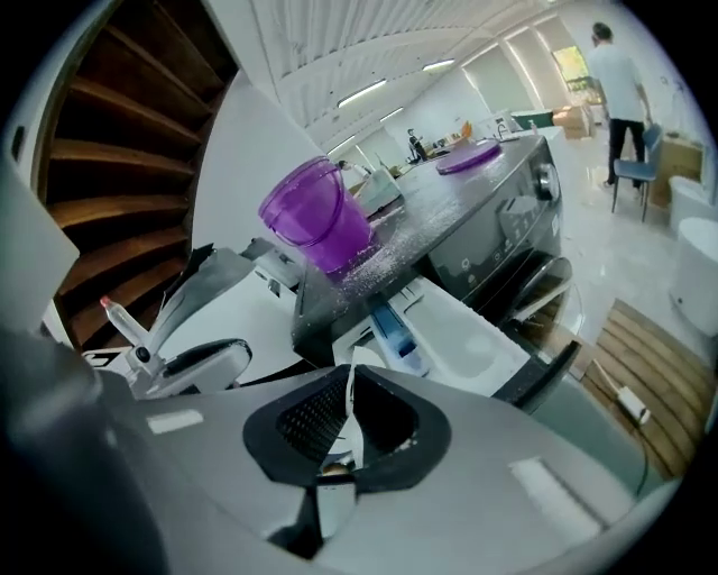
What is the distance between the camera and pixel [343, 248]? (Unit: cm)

Estimated at 27.9 cm.

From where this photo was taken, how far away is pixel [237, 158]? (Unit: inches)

I'd say 41.3 in.

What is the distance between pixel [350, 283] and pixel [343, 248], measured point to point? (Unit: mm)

I'd say 81 mm.

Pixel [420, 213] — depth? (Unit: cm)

It's about 24.6 cm away.

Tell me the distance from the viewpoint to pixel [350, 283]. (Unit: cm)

Its depth is about 22.4 cm.

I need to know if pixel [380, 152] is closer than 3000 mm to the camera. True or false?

false

